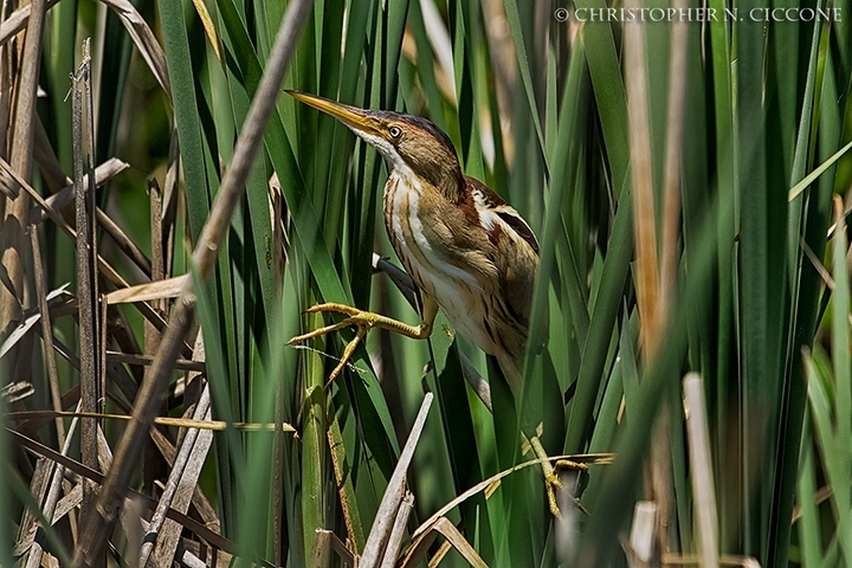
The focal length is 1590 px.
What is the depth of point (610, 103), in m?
0.528
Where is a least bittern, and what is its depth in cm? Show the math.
Location: (444, 240)
Edges: (376, 113), (550, 496)
Size in pixels = sqrt((550 - 376)^2 + (496 - 113)^2) = 421 px
Physical size: about 18.3 cm
Distance = focal length * physical size / size in pixels = 1590 * 18.3 / 421 = 69.1 cm
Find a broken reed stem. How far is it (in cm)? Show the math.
Location: (85, 284)
Edges: (85, 43), (89, 529)
Size in pixels = sqrt((89 - 85)^2 + (529 - 43)^2) = 486 px
Physical size: about 17.4 cm
Distance = focal length * physical size / size in pixels = 1590 * 17.4 / 486 = 56.9 cm
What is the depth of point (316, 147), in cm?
55.4
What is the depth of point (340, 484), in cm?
56.9
